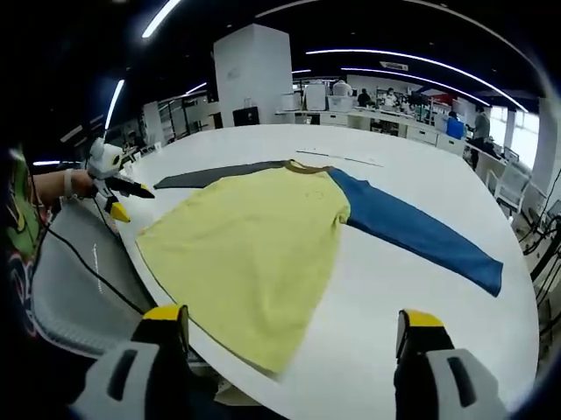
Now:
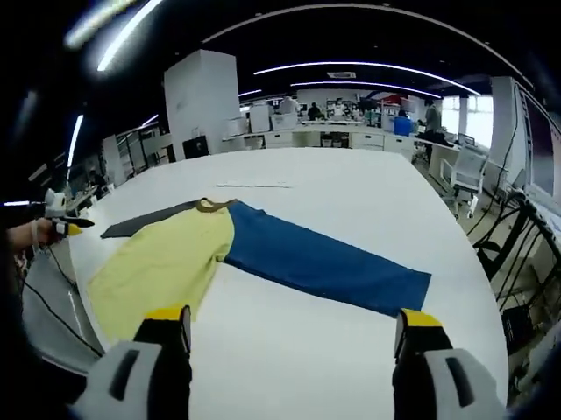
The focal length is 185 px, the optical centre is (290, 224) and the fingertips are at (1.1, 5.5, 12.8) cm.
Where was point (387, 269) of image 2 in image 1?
[474, 252]
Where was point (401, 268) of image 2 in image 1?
[483, 254]
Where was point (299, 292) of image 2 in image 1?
[424, 260]
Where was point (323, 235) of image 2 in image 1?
[425, 213]
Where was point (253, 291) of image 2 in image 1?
[384, 255]
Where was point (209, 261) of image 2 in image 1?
[334, 220]
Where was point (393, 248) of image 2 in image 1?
[473, 236]
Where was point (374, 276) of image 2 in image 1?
[469, 256]
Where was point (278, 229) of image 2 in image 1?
[388, 201]
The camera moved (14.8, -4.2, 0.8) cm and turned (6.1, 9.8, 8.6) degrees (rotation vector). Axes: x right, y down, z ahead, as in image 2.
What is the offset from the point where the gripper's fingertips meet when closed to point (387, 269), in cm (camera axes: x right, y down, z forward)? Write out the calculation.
Match in image 1: (474, 252)
Lens distortion: too large to triangulate
Depth ≈ 23.5 cm
Right of the camera ≈ 13.8 cm
Down from the camera ≈ 6.5 cm
Offset = (right, down, depth) - fingertips = (13.8, 6.5, 23.5) - (1.1, 5.5, 12.8) = (12.7, 1.0, 10.7) cm
Would the fingertips close on that exact spot? no
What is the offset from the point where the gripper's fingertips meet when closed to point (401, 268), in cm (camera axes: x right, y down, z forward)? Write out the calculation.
Match in image 1: (483, 254)
Lens distortion: too large to triangulate
Depth ≈ 23.2 cm
Right of the camera ≈ 16.2 cm
Down from the camera ≈ 6.5 cm
Offset = (right, down, depth) - fingertips = (16.2, 6.5, 23.2) - (1.1, 5.5, 12.8) = (15.1, 1.0, 10.4) cm
Would the fingertips close on that exact spot? no
